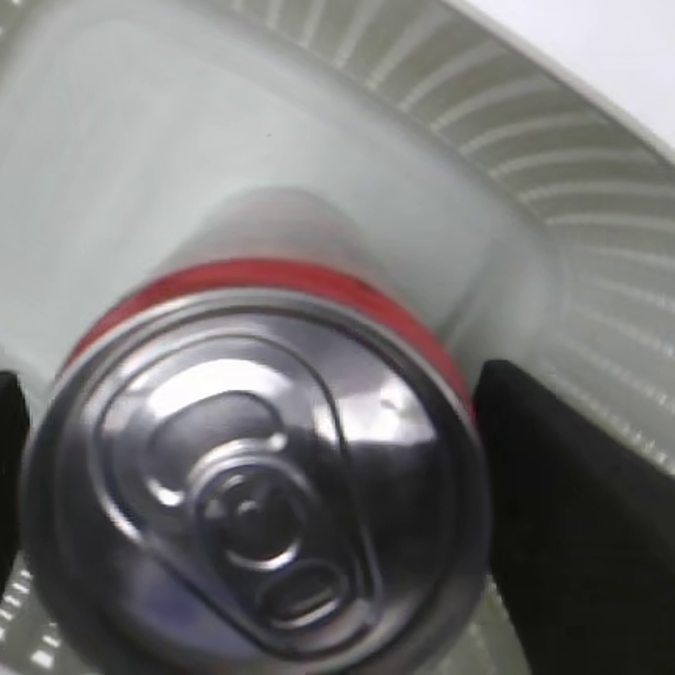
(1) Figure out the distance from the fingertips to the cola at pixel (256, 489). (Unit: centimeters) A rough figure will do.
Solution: 3 cm away.
